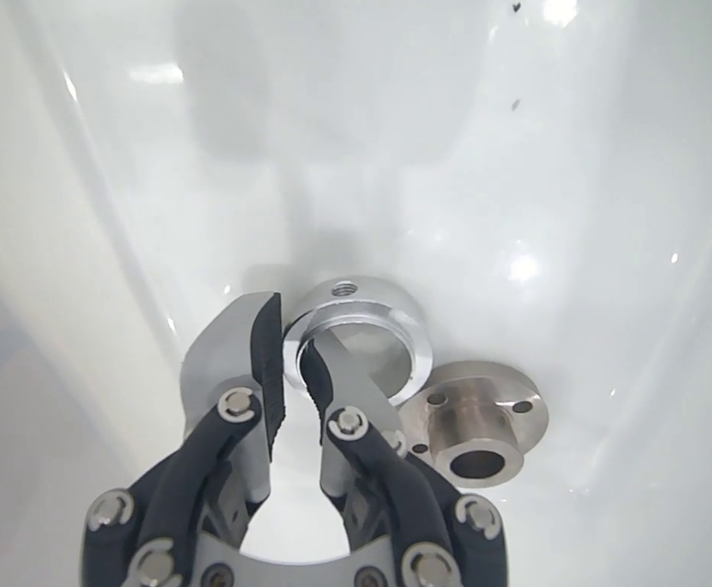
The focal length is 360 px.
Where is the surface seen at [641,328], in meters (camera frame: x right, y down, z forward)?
(0.092, 0.011, 0.128)

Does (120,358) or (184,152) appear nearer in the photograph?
(184,152)

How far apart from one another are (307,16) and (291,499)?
0.678 feet

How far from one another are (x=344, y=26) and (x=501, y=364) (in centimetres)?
11.2

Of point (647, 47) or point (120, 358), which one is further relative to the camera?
point (120, 358)

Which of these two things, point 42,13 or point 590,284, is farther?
point 590,284

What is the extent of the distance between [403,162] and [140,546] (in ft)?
0.34

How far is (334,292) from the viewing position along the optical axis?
114 millimetres

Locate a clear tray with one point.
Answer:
(353, 116)

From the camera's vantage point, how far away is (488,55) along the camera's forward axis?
0.09m

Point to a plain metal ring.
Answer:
[366,307]

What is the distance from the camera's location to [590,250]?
11.3 cm

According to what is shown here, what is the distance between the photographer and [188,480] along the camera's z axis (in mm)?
65

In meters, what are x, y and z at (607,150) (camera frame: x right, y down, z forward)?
(0.061, -0.035, 0.100)

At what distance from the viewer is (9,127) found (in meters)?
0.09

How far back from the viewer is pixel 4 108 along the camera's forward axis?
8.7cm

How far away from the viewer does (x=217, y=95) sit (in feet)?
0.29

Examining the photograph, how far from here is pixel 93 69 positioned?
85 mm

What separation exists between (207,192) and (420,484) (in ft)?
0.31

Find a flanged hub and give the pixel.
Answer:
[481,418]
